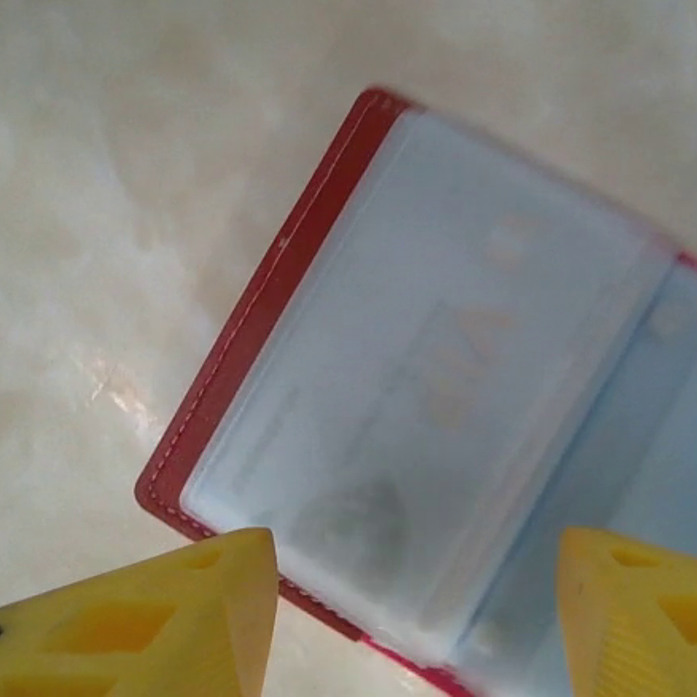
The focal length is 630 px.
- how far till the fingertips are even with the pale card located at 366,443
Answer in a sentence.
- The forward distance from the fingertips along the approach axis to the pale card located at 366,443 is 34 mm.
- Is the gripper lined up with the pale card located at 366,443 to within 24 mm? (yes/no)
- yes
